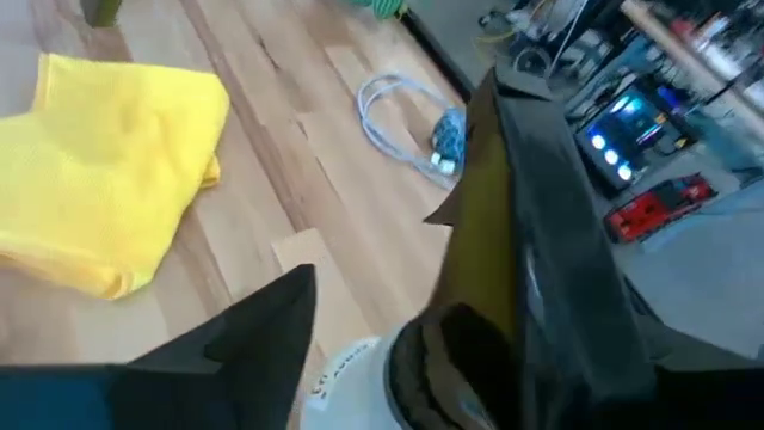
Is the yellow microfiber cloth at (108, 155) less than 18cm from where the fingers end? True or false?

false

